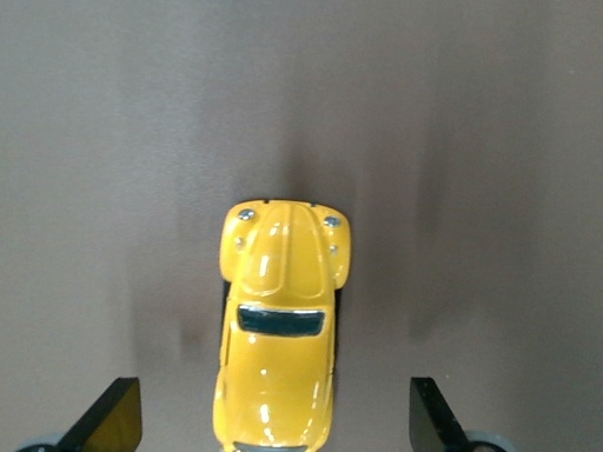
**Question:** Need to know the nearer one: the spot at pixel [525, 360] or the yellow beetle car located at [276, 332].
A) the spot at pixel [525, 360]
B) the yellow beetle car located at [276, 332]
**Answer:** B)

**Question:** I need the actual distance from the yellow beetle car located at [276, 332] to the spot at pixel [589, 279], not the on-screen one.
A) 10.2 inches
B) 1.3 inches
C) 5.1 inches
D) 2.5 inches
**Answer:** C)

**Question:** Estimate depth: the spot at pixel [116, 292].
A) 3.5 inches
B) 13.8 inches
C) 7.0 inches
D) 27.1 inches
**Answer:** C)

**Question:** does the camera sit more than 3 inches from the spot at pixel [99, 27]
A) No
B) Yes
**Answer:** B)

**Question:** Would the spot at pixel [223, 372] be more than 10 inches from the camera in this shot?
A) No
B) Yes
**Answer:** A)

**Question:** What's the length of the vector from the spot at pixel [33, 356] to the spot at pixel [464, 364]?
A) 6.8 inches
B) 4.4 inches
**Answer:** A)

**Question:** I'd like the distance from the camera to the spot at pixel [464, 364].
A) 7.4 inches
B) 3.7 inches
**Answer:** A)

